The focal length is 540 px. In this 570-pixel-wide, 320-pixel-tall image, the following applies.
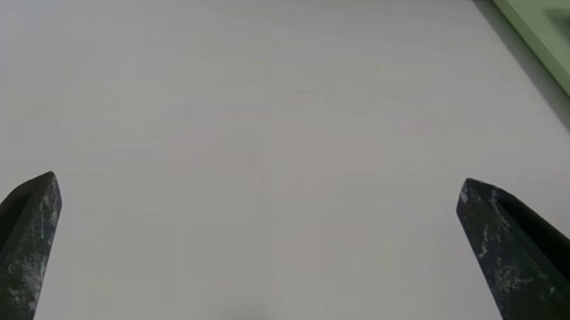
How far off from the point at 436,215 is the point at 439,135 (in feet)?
0.200

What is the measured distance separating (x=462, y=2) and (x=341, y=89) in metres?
0.163

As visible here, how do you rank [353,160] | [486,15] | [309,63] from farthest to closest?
[486,15], [309,63], [353,160]

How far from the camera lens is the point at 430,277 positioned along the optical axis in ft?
0.728

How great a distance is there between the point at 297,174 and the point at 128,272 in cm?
9.6

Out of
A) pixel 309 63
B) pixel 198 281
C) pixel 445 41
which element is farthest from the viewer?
pixel 445 41

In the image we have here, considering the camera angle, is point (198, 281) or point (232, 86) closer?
point (198, 281)

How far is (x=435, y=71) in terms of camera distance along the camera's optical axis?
34.7 cm

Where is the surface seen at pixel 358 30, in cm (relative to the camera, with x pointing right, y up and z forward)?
(4.8, 8.7, 38.3)

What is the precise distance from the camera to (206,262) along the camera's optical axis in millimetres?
215

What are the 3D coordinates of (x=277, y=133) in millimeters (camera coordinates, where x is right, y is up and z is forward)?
(-5, 14, 286)

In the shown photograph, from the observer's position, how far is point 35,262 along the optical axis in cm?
10.0

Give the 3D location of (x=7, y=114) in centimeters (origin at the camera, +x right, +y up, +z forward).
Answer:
(-15.0, 2.5, 27.8)

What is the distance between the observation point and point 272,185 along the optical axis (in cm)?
25.5

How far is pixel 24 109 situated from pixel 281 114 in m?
0.140

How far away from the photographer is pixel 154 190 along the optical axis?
24.5cm

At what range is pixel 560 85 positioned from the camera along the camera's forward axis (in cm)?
34.3

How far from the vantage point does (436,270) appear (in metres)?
0.225

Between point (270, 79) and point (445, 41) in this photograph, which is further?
point (445, 41)

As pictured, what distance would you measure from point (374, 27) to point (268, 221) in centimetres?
20.1

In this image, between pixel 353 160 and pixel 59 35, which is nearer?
pixel 353 160

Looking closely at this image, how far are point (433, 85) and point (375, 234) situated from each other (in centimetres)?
13.2

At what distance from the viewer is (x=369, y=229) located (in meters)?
0.239
